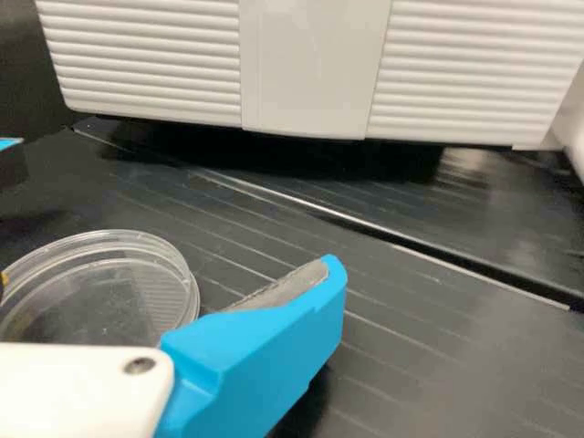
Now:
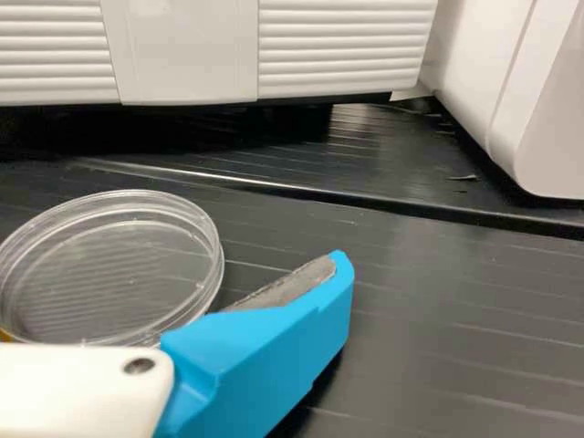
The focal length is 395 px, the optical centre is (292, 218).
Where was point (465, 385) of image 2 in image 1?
out of view
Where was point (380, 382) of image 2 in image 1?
out of view
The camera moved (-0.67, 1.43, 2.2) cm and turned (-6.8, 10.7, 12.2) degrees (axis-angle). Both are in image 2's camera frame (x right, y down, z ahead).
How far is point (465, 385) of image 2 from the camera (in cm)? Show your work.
Same point in image 1: out of view, so can't triangulate
Estimated depth ≈ 13.3 cm
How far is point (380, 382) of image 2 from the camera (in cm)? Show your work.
Same point in image 1: out of view, so can't triangulate
Estimated depth ≈ 13.3 cm
